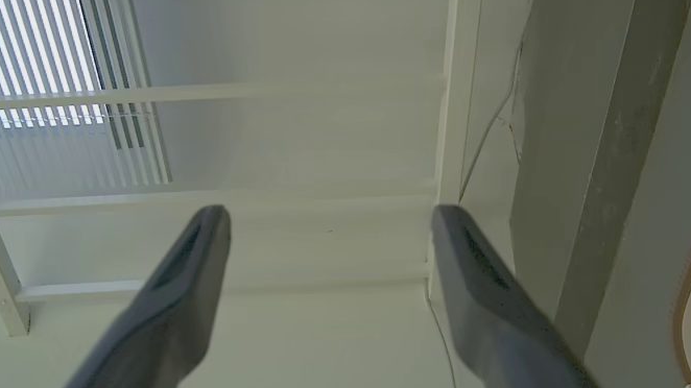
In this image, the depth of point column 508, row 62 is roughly 991 mm.
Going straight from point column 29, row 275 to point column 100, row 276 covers 148 mm.
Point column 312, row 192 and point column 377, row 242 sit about 169 mm from each other.
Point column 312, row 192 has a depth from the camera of 1061 mm.
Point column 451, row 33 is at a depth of 780 mm.
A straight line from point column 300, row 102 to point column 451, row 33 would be 359 mm long.
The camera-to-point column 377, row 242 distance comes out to 1062 mm.
